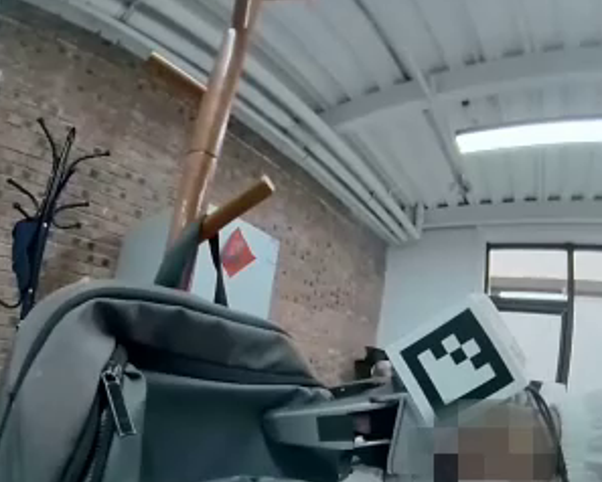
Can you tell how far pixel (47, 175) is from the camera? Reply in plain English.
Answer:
About 112.8 centimeters from the camera.
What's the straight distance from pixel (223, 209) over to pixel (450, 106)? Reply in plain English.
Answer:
That's roughly 243.2 centimeters.
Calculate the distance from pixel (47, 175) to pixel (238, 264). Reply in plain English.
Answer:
Straight line: 97.1 centimeters.
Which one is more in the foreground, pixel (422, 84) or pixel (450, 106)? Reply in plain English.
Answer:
Going with pixel (422, 84).
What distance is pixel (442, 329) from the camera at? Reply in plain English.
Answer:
About 18.4 centimeters.
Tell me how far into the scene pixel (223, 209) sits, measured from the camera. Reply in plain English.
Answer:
25.8 centimeters or so.
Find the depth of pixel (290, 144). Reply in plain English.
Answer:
Around 225.0 centimeters.
